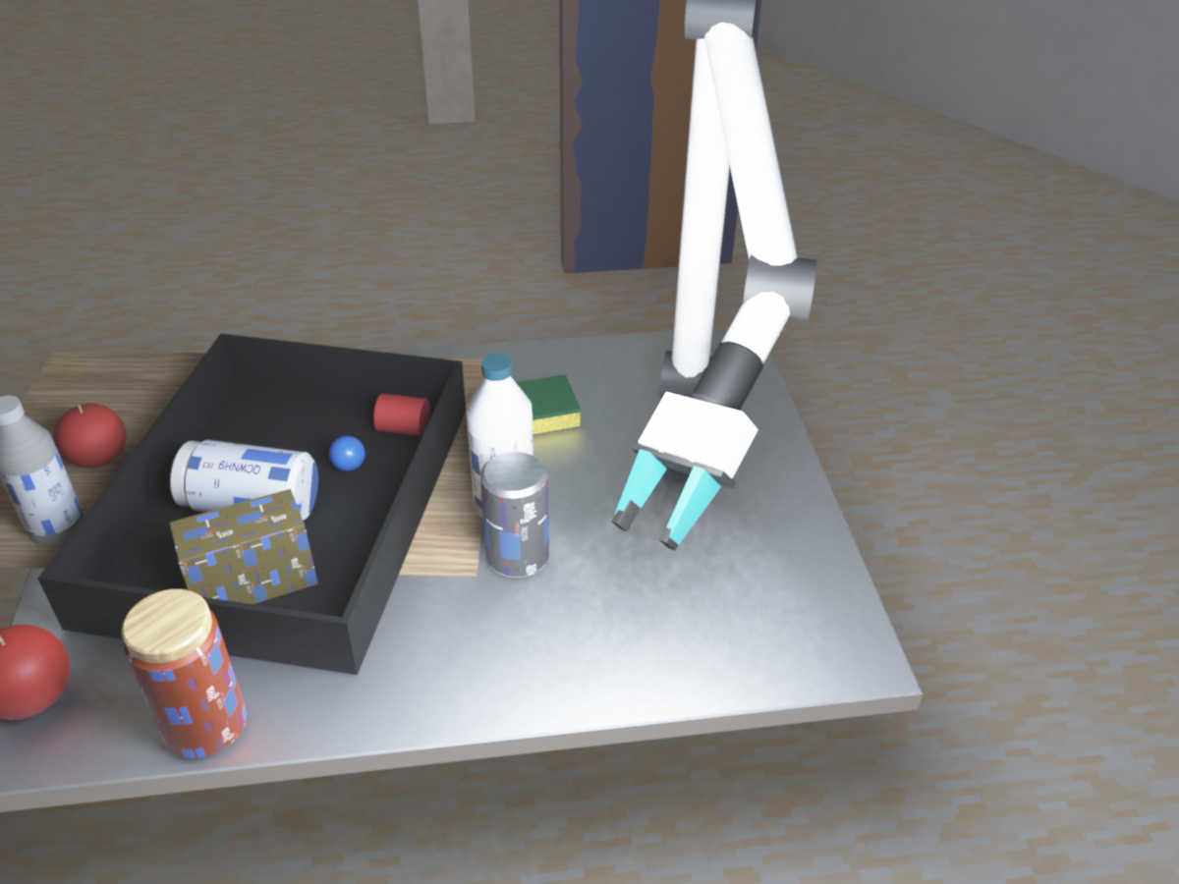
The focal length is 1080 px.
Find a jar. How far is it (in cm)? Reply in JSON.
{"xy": [240, 475], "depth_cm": 111.3}
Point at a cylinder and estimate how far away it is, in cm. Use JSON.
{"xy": [402, 414], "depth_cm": 124.2}
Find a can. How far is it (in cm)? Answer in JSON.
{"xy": [516, 514], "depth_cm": 104.5}
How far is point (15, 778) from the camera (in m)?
0.930
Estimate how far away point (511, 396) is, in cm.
107.6
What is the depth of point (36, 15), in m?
4.042
